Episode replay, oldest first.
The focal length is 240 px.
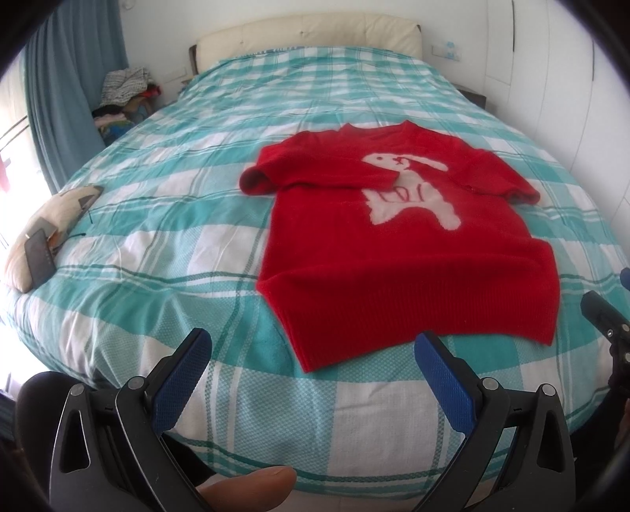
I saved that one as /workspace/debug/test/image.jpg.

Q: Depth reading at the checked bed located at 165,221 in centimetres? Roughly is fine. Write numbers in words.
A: thirty-one centimetres
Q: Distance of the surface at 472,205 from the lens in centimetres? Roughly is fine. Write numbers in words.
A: twenty-six centimetres
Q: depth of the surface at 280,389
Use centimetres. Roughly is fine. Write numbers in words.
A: sixteen centimetres
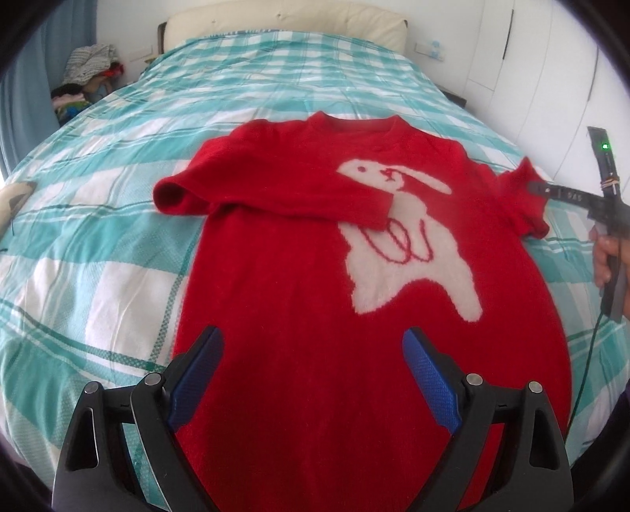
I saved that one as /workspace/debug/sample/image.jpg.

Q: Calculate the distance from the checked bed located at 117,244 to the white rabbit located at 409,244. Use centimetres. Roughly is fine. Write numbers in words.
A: twenty-six centimetres
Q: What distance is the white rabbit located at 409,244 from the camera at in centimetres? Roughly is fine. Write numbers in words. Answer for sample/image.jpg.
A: nineteen centimetres
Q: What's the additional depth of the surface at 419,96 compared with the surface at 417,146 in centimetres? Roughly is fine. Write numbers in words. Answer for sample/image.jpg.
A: thirty-one centimetres
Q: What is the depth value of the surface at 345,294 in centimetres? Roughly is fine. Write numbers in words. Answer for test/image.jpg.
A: nineteen centimetres
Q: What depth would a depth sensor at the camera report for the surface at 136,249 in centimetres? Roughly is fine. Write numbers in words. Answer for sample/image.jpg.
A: seventeen centimetres
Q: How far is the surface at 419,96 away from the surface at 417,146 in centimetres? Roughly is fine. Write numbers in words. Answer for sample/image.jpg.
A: fifty-three centimetres
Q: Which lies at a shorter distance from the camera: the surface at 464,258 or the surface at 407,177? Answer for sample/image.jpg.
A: the surface at 464,258
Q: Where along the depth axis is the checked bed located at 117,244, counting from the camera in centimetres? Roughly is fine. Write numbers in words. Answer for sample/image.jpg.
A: seventeen centimetres
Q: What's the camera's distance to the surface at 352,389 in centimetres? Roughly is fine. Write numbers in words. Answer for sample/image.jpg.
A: twelve centimetres
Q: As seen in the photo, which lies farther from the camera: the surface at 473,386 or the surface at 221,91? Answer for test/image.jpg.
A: the surface at 221,91
